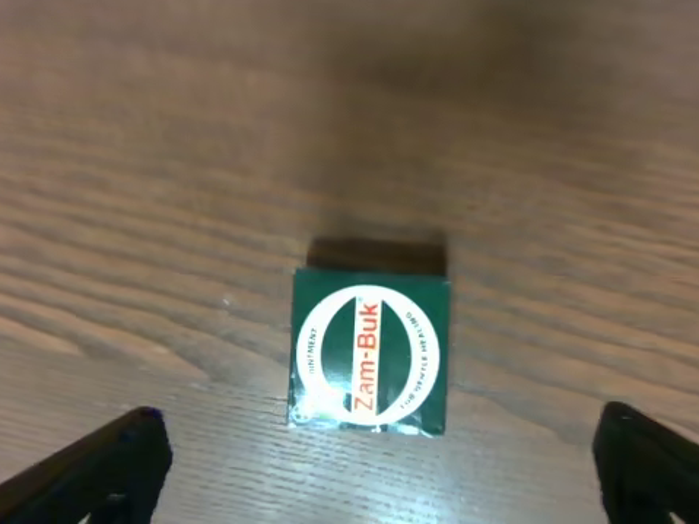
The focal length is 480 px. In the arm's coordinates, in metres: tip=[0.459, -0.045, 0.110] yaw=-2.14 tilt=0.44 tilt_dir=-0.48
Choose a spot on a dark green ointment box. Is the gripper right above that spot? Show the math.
Dark green ointment box: pixel (368, 378)
Where the gripper would land: (377, 345)
Offset right in the image ≈ -0.003 m
Offset up in the image ≈ -0.014 m
Image right, in the arm's axes = (cos(yaw), sin(yaw)) = (cos(-2.14), sin(-2.14)) = (-0.539, -0.842)
Image up, in the arm's axes = (-sin(yaw), cos(yaw)) = (0.842, -0.539)
Move = offset right · image right + offset up · image up = -0.003 · (-0.539, -0.842) + (-0.014) · (0.842, -0.539) = (-0.010, 0.010) m
Goal = tip + move = (0.459, -0.045) + (-0.010, 0.010) = (0.449, -0.035) m
Distance to move = √((-0.010)² + 0.010²) = 0.014 m
Lined up (within 0.02 m)? 0.014 < 0.02, so yes
